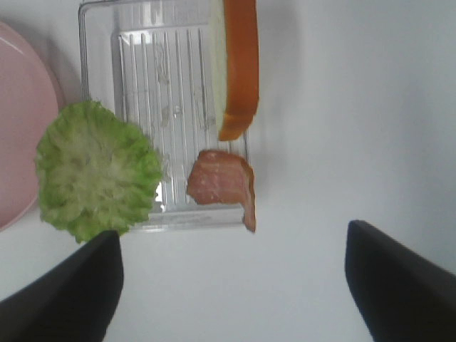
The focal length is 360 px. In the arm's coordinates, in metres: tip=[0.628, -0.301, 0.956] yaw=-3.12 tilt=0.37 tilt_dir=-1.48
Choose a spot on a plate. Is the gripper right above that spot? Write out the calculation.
Plate: at (30, 100)
Where the gripper would land: (229, 196)
Gap right in the picture ≈ -0.177 m
Gap up in the picture ≈ 0.084 m
Picture right, in the arm's axes = (cos(yaw), sin(yaw)) = (cos(-3.12), sin(-3.12)) = (-1.000, -0.022)
Picture up, in the arm's axes = (-sin(yaw), cos(yaw)) = (0.022, -1.000)
Move = gap right * picture right + gap up * picture up = -0.177 * (-1.000, -0.022) + 0.084 * (0.022, -1.000) = (0.179, -0.080) m
New position = tip + move = (0.628, -0.301) + (0.179, -0.080) = (0.807, -0.381) m
Length of the move = sqrt(0.179^2 + (-0.080)^2) = 0.196 m
Lined up (within 0.02 m)? 0.196 >= 0.02, so no
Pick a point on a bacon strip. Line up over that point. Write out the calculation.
Bacon strip: at (221, 178)
Where the gripper would land: (229, 196)
Gap right in the picture ≈ -0.008 m
Gap up in the picture ≈ 0.015 m
Picture right, in the arm's axes = (cos(yaw), sin(yaw)) = (cos(-3.12), sin(-3.12)) = (-1.000, -0.022)
Picture up, in the arm's axes = (-sin(yaw), cos(yaw)) = (0.022, -1.000)
Move = gap right * picture right + gap up * picture up = -0.008 * (-1.000, -0.022) + 0.015 * (0.022, -1.000) = (0.008, -0.015) m
New position = tip + move = (0.628, -0.301) + (0.008, -0.015) = (0.636, -0.316) m
Length of the move = sqrt(0.008^2 + (-0.015)^2) = 0.017 m
Lined up to begin with (within 0.02 m)? 0.017 < 0.02, so yes
